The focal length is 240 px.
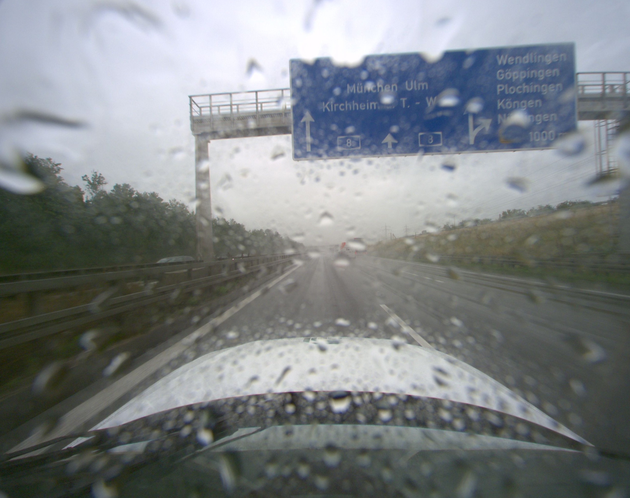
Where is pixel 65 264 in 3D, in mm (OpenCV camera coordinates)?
(-28654, 1913, 26565)

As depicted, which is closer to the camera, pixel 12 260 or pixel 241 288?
pixel 241 288

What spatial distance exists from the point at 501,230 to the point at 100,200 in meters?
52.6

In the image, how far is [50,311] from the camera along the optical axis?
4108 millimetres

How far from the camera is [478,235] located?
29223mm

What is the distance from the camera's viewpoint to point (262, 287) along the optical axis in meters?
9.57

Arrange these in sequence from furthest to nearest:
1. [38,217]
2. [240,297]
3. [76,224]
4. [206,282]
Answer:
[76,224] → [38,217] → [206,282] → [240,297]

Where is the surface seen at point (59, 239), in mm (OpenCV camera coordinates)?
(-29203, -942, 26463)

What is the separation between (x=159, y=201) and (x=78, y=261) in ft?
60.0

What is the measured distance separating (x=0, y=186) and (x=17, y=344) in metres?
36.6

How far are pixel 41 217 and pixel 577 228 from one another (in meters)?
49.3

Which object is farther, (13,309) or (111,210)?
(111,210)

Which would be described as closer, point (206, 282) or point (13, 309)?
point (13, 309)

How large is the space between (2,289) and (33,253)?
32743mm

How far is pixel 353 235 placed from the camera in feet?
166

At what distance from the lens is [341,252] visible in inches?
1144

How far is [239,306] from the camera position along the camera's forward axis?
6366mm

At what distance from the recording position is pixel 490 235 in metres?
27.0

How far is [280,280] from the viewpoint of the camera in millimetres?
11820

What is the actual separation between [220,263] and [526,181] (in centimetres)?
1424

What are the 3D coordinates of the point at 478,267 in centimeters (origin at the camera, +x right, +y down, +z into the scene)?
(1247, 155, 1852)

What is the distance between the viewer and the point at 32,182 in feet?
84.3

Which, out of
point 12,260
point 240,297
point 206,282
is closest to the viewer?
point 240,297
